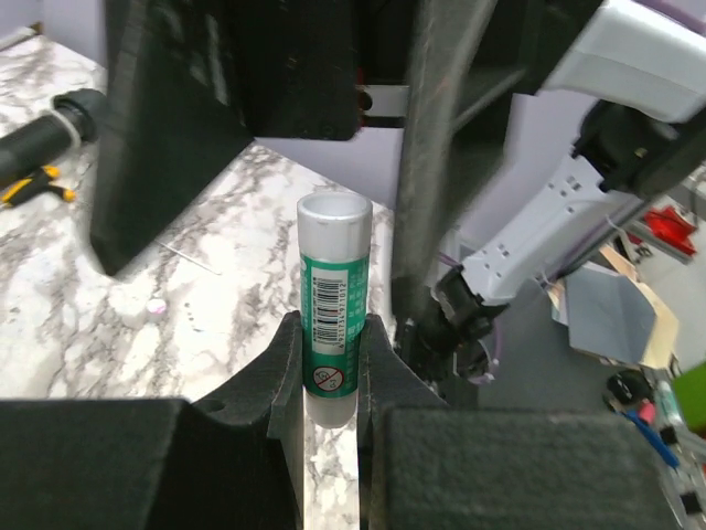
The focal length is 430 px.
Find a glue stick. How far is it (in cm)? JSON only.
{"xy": [334, 220], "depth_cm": 10.5}
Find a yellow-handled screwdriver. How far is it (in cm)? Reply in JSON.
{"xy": [38, 182], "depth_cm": 52.3}
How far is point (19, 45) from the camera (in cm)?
67.6
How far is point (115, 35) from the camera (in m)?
0.096
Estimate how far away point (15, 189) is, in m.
0.507
